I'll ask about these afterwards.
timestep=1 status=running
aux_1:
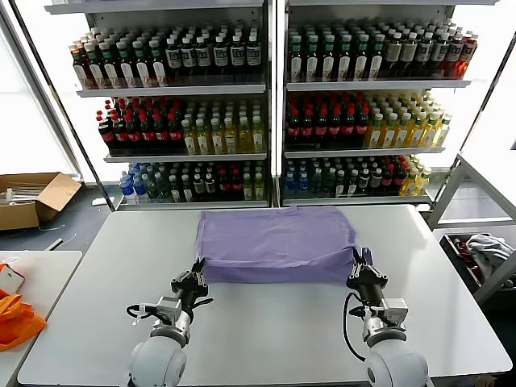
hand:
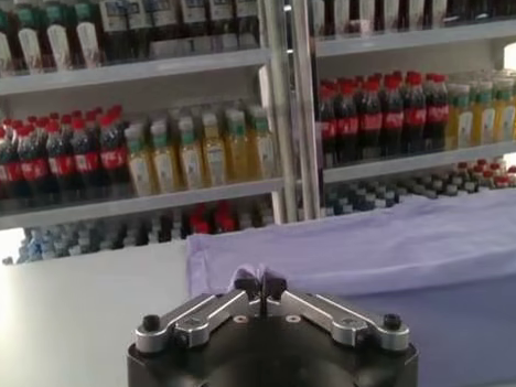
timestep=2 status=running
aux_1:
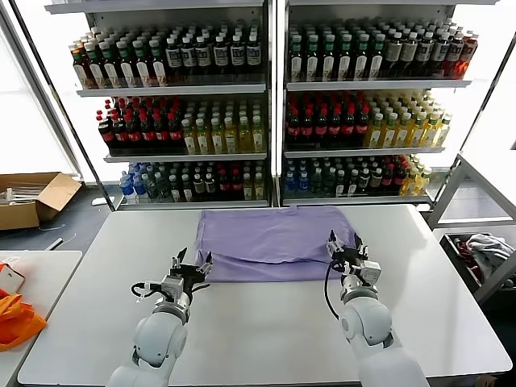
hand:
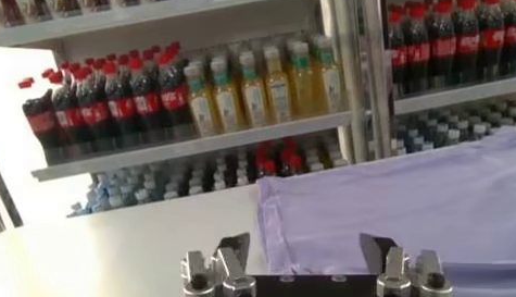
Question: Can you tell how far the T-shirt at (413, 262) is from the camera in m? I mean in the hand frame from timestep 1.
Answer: 0.405 m

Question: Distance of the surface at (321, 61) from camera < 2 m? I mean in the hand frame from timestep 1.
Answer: Yes

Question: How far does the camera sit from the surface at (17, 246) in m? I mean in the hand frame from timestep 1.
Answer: 1.158 m

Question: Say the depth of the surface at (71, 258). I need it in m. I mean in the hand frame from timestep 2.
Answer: 0.396 m

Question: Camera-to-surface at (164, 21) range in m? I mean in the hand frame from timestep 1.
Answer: 0.954 m

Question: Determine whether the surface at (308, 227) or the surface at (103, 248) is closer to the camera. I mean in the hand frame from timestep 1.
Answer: The surface at (308, 227)

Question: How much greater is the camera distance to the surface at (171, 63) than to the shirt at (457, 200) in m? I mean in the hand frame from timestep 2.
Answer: 0.622 m

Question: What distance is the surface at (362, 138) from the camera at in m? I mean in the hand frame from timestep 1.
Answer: 1.111 m

